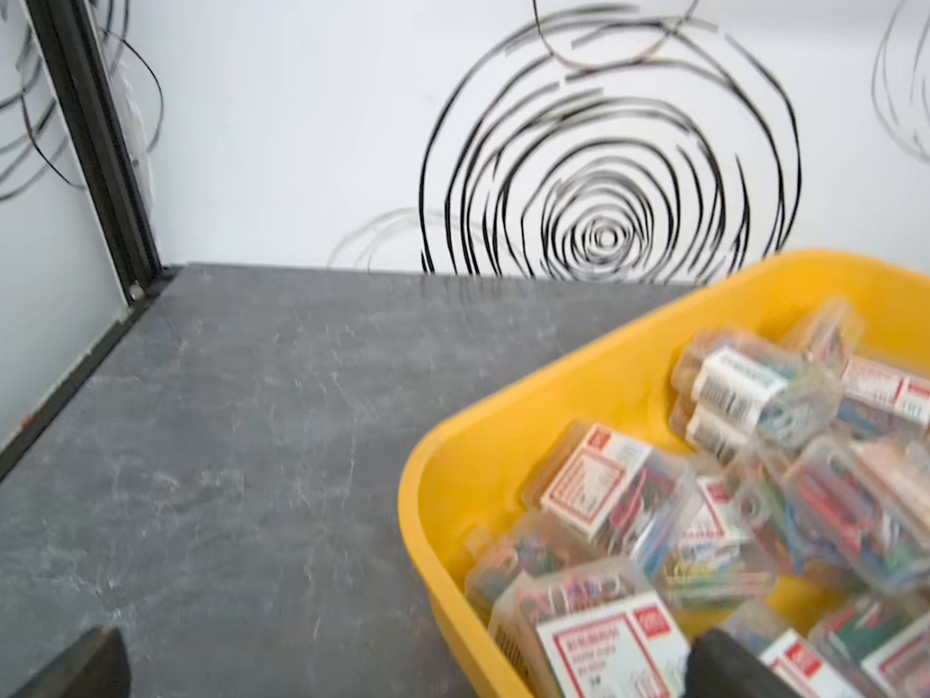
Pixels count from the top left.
Q1. How far must the arm move sideways so the gripper is aligned with the smooth yellow storage box seen at [445, 503] in millimeters? Say it as you would aloud.
A1. Right: seventeen millimetres.

Q2. Distance the end effector must still advance to draw even with the smooth yellow storage box seen at [445, 503] in millimeters? Say it as you would aloud.
A2. One hundred thirty-nine millimetres.

